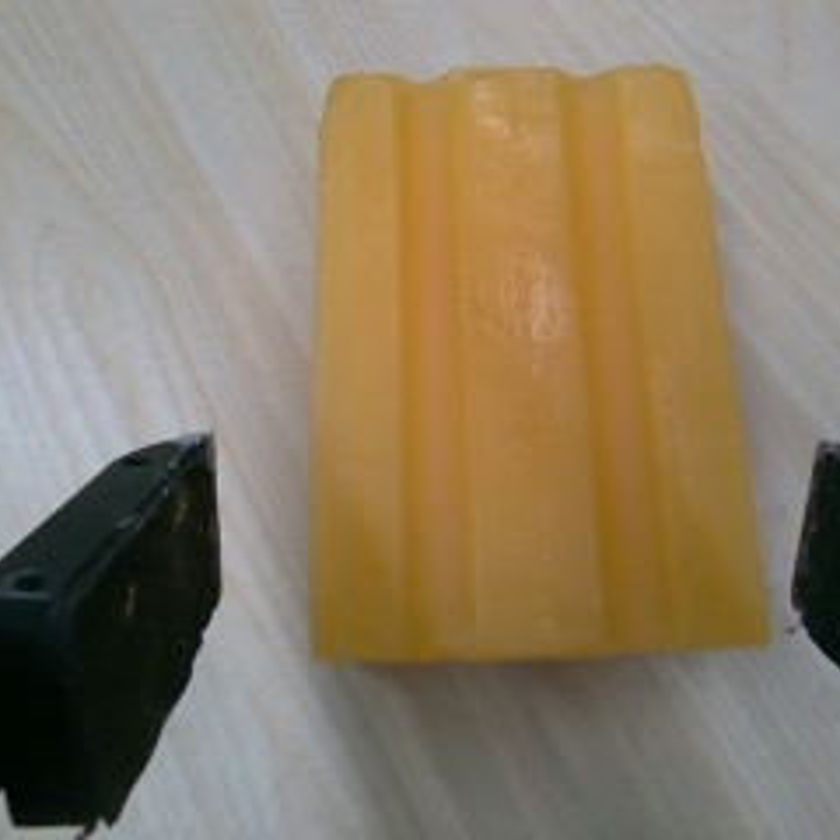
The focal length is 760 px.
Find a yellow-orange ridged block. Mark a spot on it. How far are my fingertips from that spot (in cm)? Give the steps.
Where the fingertips would meet: pixel (493, 463), depth ≈ 11.2 cm
Yellow-orange ridged block: pixel (533, 505), depth ≈ 12.5 cm
Forward = object depth − fingertip depth = 12.5 − 11.2 = 1.3 cm
Right of the fingertips ≈ 0.8 cm
Down from the fingertips ≈ 0.8 cm
Straight-line distance = √(forward² + right² + down²) = √(1.3² + 0.8² + 0.8²) = 1.7 cm
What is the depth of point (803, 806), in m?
0.14
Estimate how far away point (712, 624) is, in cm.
12.0
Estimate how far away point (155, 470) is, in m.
0.08
